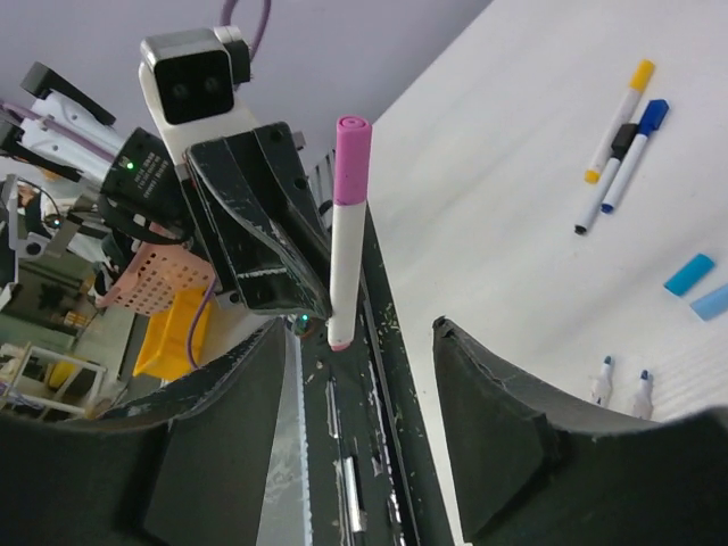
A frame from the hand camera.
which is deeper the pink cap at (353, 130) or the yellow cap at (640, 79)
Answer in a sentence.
Of the pink cap at (353, 130) and the yellow cap at (640, 79), the camera is farther from the yellow cap.
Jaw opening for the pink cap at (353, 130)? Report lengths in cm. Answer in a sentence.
The true width of the pink cap at (353, 130) is 1.1 centimeters.
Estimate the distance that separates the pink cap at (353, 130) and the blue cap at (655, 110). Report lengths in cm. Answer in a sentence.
distance from the pink cap at (353, 130) to the blue cap at (655, 110) is roughly 34.2 centimeters
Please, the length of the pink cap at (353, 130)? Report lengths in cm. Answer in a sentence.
Lengthwise, the pink cap at (353, 130) comes in at around 3.1 centimeters.
